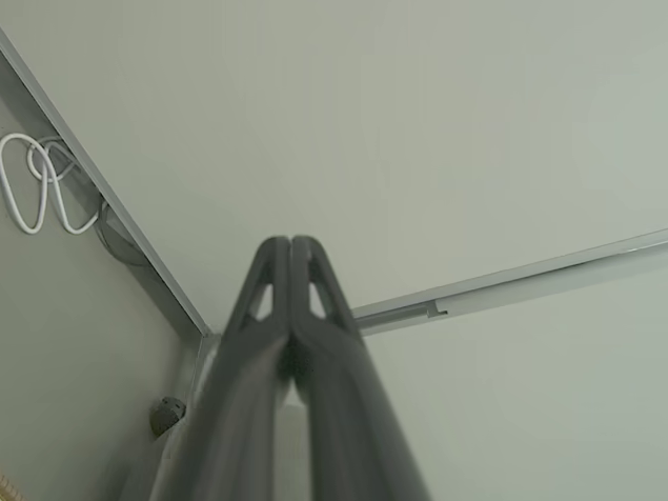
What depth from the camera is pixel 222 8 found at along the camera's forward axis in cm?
62.4

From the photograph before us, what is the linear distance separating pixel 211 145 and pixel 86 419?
428mm

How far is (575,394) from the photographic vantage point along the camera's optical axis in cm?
104.2

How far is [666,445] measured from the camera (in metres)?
1.129

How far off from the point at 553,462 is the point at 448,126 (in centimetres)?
84.8

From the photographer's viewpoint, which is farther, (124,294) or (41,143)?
(124,294)

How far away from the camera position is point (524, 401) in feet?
3.479

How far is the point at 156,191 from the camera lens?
2.580 ft

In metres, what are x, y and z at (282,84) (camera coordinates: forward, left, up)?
(0.684, 0.069, 0.225)

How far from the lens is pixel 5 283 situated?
0.643 metres

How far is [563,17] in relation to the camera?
63.1 cm

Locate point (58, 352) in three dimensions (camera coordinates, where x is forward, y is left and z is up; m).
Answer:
(0.700, 0.381, -0.141)

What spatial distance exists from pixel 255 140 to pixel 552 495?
3.579 ft

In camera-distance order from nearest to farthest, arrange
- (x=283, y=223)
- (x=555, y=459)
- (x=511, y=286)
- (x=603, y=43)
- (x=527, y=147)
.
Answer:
(x=603, y=43), (x=527, y=147), (x=283, y=223), (x=511, y=286), (x=555, y=459)

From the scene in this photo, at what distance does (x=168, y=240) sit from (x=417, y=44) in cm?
49.5

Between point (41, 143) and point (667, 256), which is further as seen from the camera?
point (667, 256)

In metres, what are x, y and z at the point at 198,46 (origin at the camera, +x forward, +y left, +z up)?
(0.652, 0.177, 0.268)

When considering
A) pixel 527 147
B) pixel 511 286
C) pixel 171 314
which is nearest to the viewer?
pixel 527 147

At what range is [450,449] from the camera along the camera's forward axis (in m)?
1.165

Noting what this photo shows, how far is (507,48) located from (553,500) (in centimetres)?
108.7

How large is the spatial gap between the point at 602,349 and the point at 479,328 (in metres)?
0.230

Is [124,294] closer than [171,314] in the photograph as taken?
Yes

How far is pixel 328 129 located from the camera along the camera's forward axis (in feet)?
2.374
